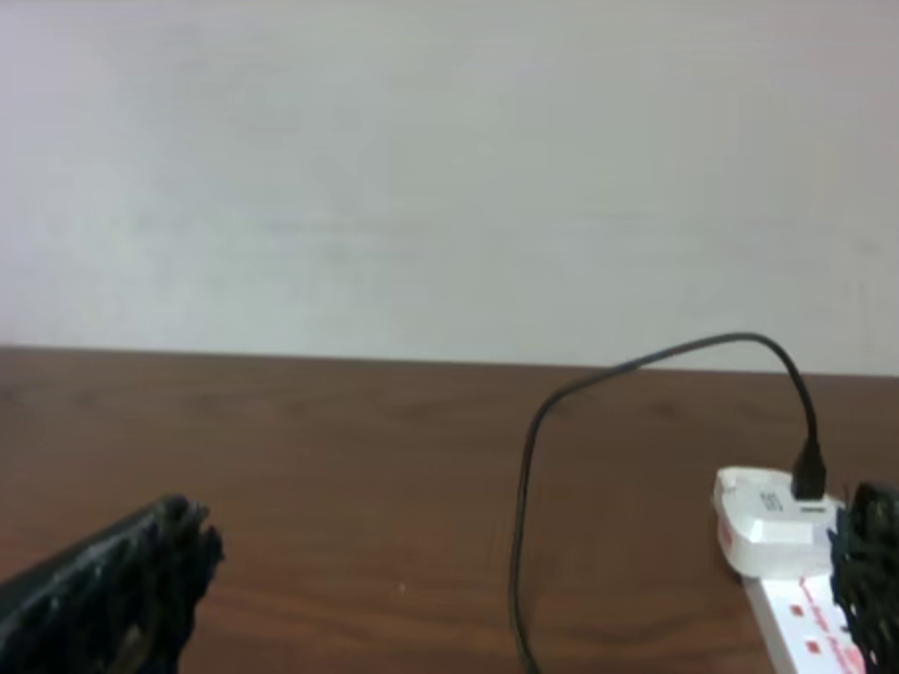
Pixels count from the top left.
* **tool tip to the white adapter at (776, 527) along axis (cm):** 18.9
* **the white adapter at (776, 527) L/R:** right
